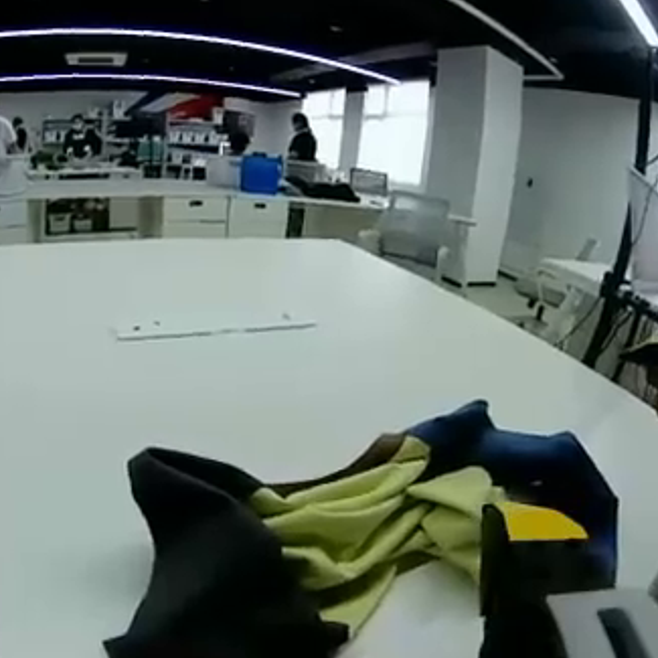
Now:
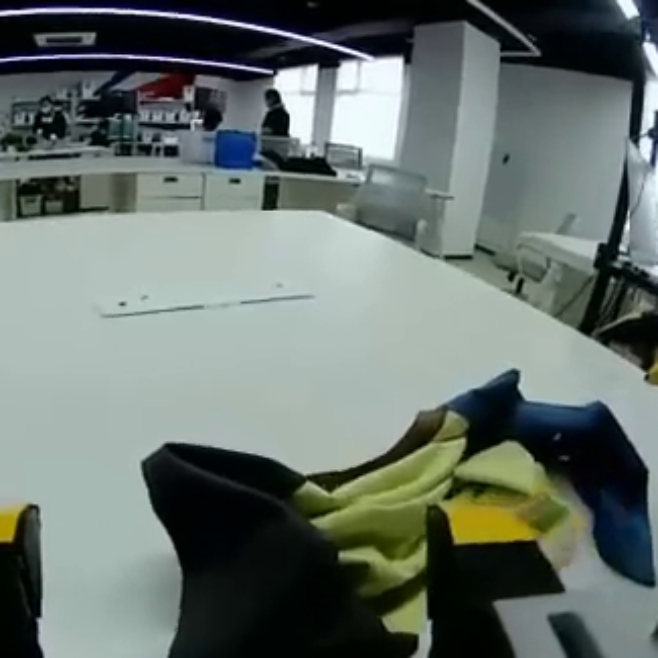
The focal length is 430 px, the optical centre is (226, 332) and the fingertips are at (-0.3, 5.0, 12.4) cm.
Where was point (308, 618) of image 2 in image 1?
[252, 599]
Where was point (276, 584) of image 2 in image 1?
[225, 567]
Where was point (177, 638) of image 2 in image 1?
[140, 609]
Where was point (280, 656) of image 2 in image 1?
[225, 628]
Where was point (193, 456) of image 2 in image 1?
[170, 459]
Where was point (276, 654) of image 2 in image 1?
[222, 626]
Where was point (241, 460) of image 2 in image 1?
[210, 465]
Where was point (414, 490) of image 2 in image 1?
[360, 503]
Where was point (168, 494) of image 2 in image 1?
[146, 488]
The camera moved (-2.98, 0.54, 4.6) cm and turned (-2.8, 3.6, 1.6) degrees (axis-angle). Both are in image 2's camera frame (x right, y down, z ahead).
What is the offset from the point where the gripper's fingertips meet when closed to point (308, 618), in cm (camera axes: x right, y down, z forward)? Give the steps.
Same point in image 1: (252, 599)
Lens distortion: too large to triangulate
Depth by eye ≈ 15.2 cm
Right of the camera ≈ 3.5 cm
Down from the camera ≈ 12.3 cm
From the fingertips = (right, down, depth) - fingertips = (3.5, 12.3, 15.2) - (-0.3, 5.0, 12.4) = (3.8, 7.3, 2.8) cm
Between the fingers? no
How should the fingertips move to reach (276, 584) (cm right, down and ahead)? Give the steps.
Same point in image 1: (225, 567)
Lens distortion: large, but it has little effect on this depth
Without the rotation = (225, 567) rotated by (2.8, -3.6, -1.6) degrees = (204, 541)
Parallax in x = 204 - 276 = -72 px
Pixels from centre = 204 - 226 = -22 px
Depth = (focal length × move right - pixels from centre × move ahead) / parallax = (430 × (-2.98) - (-22) × 4.6) / (-72) = (-1281.4 - (-101.2)) / (-72) = -1180.2 / (-72) = 16.4 cm
Right of the camera ≈ 2.2 cm
Down from the camera ≈ 11.0 cm
From the fingertips = (right, down, depth) - fingertips = (2.2, 11.0, 16.4) - (-0.3, 5.0, 12.4) = (2.5, 6.0, 4.0) cm
Between the fingers? no
